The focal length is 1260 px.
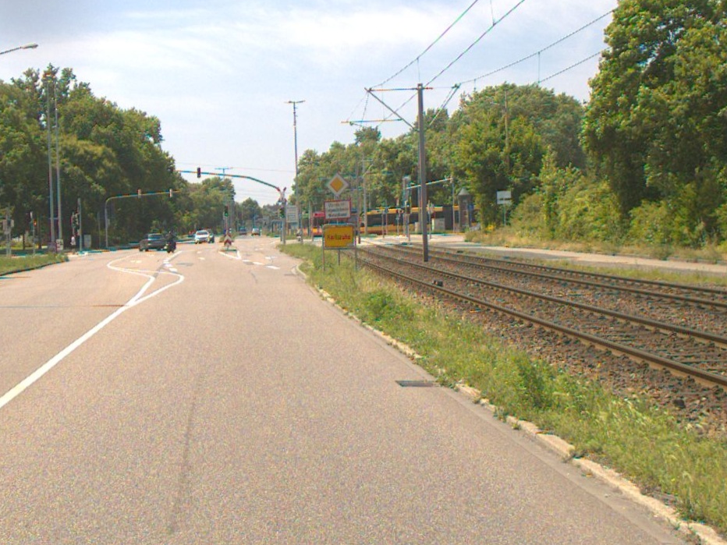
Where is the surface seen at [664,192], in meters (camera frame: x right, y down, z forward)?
(12.82, -3.26, 55.31)

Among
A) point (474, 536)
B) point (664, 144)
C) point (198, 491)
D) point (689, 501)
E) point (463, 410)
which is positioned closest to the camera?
point (474, 536)

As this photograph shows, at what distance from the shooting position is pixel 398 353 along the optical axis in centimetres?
1660

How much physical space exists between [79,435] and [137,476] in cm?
178

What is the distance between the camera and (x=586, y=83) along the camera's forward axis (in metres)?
56.4

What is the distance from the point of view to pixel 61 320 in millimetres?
21704

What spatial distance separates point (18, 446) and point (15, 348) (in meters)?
7.98

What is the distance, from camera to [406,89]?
179 ft

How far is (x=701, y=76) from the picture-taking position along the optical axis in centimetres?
4646

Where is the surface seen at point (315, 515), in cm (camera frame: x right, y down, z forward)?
(-27, 130, 711)

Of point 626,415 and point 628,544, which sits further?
point 626,415

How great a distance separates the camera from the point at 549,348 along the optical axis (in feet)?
53.8

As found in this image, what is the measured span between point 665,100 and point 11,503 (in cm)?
4308

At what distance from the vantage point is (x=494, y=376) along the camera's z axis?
13047 mm

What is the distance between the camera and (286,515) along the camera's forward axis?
7067 mm

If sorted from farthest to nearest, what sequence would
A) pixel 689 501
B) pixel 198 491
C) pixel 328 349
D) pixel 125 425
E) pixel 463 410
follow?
pixel 328 349
pixel 463 410
pixel 125 425
pixel 198 491
pixel 689 501

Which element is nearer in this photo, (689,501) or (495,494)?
(689,501)

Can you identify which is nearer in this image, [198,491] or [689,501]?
[689,501]

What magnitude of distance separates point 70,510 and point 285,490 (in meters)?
1.35

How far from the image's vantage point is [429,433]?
10089 mm

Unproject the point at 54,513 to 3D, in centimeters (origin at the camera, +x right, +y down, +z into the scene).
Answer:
(-171, 128, 692)

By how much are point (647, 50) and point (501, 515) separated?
164 feet

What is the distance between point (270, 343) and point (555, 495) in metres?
10.4
